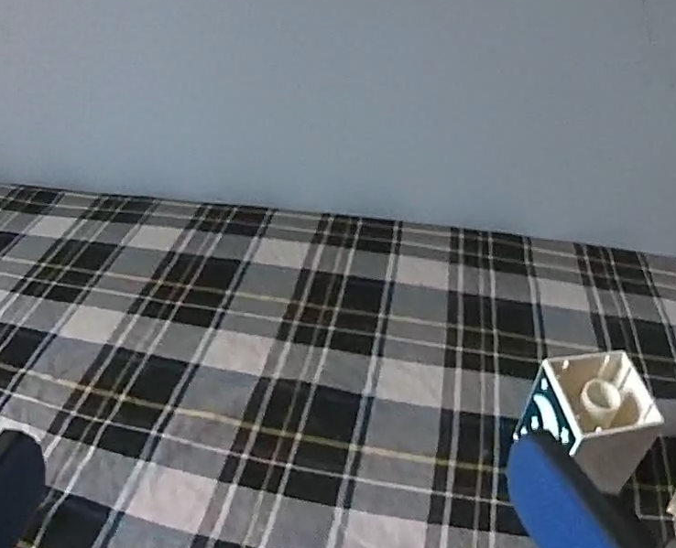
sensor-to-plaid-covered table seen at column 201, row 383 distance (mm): 204
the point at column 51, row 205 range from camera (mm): 309
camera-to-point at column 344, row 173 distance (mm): 296
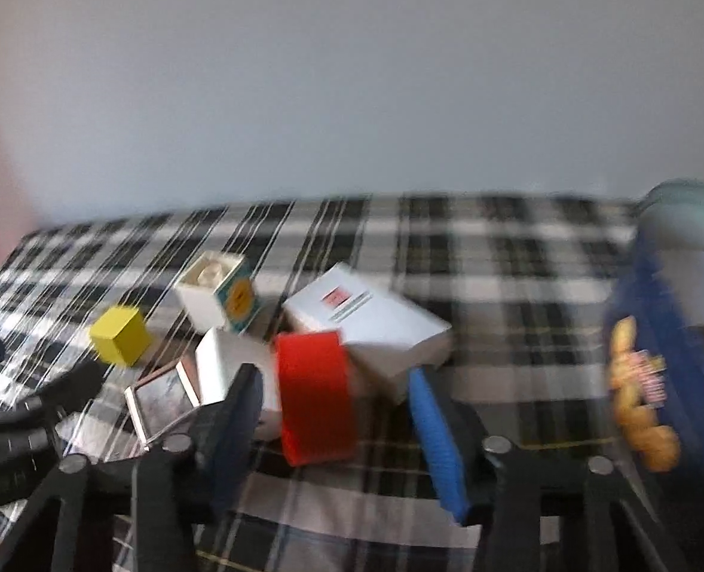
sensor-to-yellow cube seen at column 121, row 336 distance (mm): 181
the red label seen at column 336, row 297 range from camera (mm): 182
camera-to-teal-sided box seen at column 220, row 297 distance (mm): 174
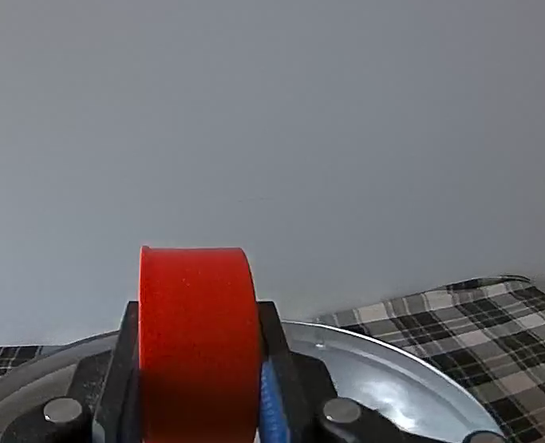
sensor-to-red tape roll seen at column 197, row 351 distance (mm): 94
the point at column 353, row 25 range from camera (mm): 368
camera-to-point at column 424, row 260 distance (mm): 446
